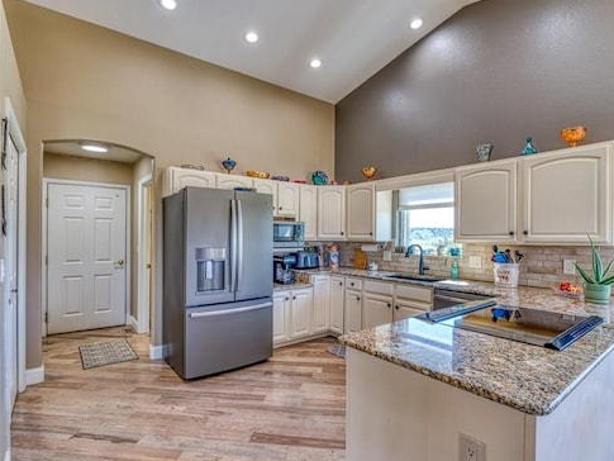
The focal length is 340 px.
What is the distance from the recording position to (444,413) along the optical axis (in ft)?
3.60

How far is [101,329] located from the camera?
16.1ft

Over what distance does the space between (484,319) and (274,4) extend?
10.8 ft

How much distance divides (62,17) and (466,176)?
13.2ft

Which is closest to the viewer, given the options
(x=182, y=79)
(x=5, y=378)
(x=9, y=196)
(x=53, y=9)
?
(x=5, y=378)

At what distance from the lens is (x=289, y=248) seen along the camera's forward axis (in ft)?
13.7

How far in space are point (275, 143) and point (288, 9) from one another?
1600 mm

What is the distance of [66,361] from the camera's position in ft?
12.1

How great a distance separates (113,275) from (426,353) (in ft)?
16.3

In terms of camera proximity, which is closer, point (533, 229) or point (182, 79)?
point (533, 229)

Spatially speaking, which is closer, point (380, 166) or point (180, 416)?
point (180, 416)

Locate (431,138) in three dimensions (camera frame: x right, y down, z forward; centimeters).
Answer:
(145, -106, 396)

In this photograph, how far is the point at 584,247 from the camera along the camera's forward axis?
8.96ft

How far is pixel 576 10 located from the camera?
2822 millimetres

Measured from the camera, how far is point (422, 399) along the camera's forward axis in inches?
45.9

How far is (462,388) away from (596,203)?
2.25 metres

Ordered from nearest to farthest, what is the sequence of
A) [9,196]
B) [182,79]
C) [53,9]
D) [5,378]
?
[5,378]
[9,196]
[53,9]
[182,79]

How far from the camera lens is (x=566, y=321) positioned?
1.73 meters

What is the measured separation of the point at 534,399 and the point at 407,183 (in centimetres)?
319

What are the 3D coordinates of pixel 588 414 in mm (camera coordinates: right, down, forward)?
(1040, 681, 1212)

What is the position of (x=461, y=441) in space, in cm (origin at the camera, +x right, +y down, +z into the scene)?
(49, 66, 105)

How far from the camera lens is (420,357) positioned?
1222 millimetres
